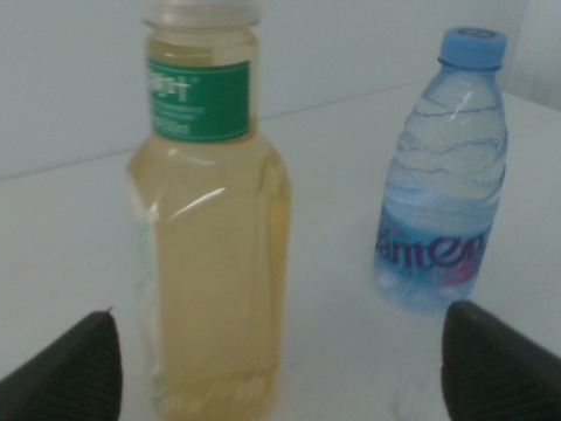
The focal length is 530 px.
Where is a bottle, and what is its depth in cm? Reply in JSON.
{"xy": [447, 167], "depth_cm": 28.5}
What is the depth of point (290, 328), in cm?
31.0
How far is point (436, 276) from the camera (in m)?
0.316
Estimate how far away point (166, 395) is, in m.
0.248
